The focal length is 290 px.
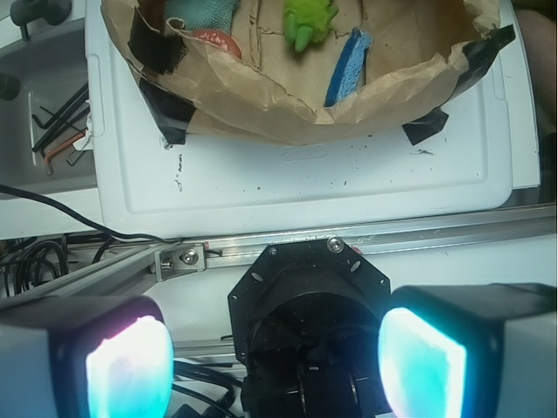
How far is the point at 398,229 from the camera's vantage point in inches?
10.77

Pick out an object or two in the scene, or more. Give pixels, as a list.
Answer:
- blue sponge (348, 68)

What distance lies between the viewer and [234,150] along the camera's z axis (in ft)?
0.922

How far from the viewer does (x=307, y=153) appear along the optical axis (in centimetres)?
27.6

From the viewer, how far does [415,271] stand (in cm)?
27.7

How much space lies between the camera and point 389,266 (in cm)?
27.8
